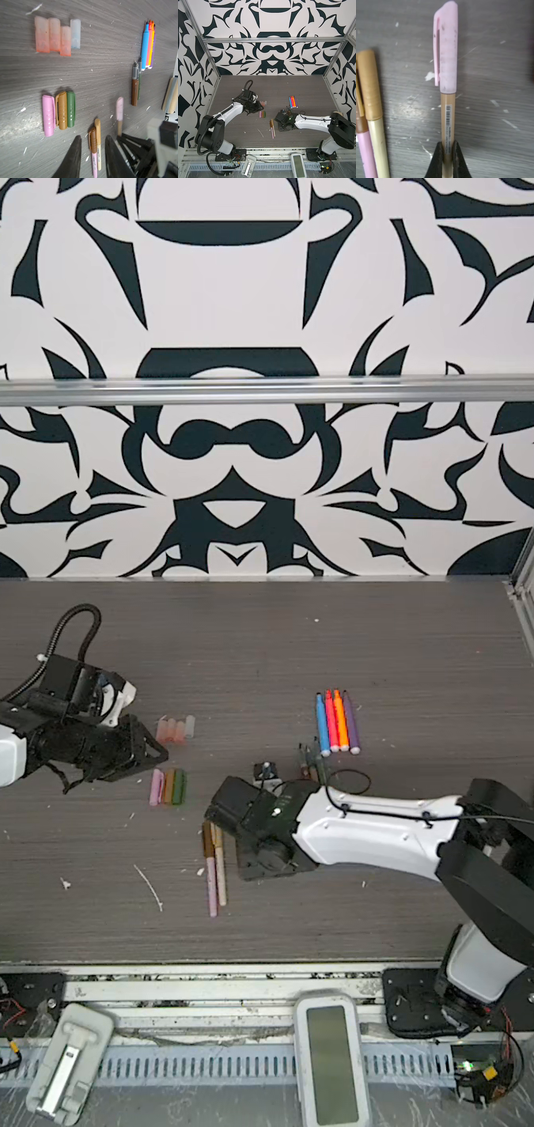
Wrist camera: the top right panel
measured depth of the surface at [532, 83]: 87mm
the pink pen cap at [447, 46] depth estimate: 71mm
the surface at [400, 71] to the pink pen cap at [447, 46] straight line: 51mm
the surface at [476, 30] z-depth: 83mm
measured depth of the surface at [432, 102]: 98mm
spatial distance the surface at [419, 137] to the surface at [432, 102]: 40mm
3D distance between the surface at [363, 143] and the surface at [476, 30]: 145mm
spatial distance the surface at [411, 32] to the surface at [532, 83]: 115mm
